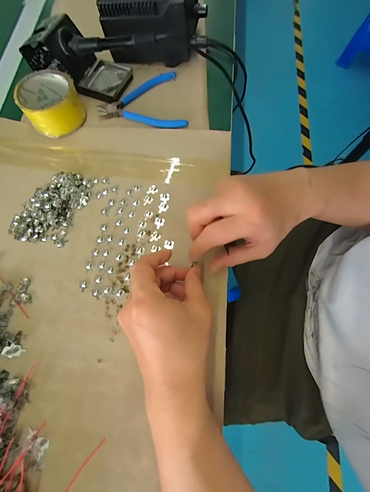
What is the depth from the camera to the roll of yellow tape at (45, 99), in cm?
34.9
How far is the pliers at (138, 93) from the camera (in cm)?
37.3
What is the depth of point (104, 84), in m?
0.38
